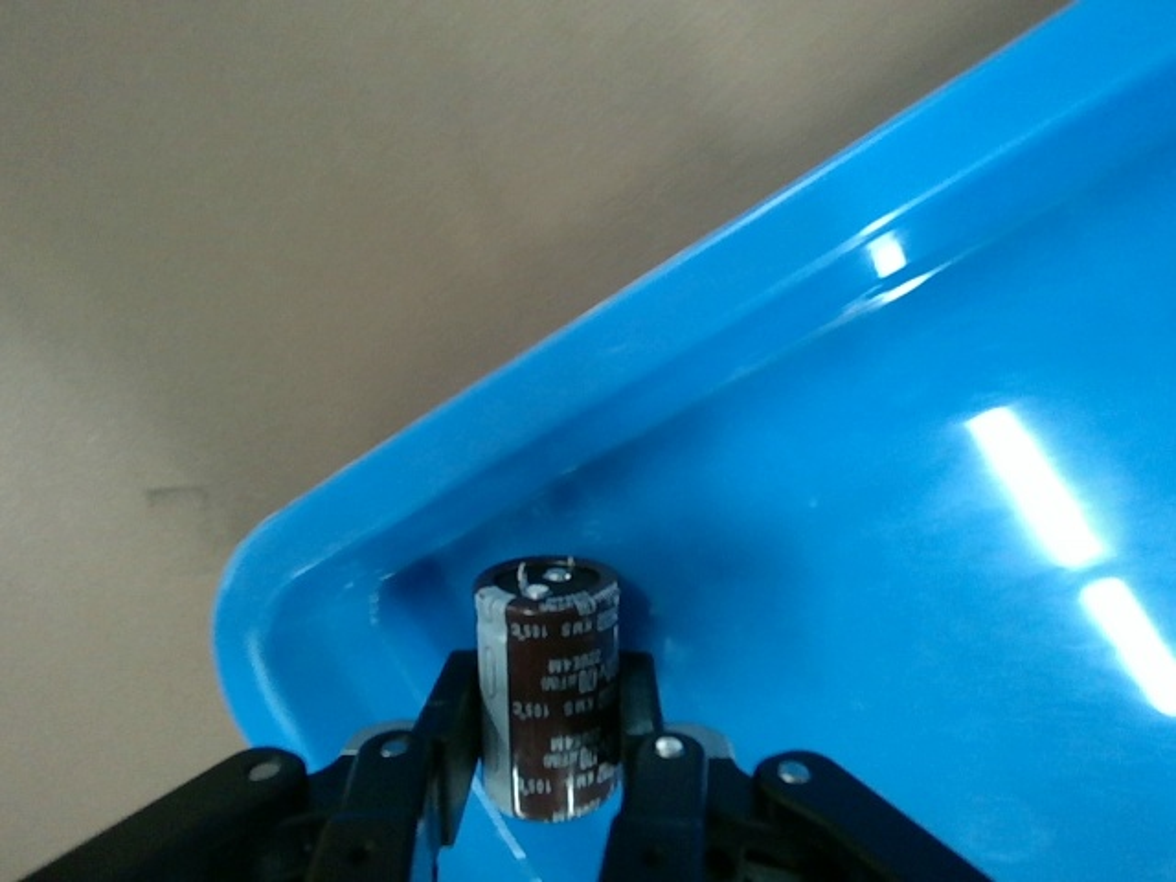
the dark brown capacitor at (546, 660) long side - 52 mm
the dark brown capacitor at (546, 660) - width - 28 mm
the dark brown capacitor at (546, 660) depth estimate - 135 mm
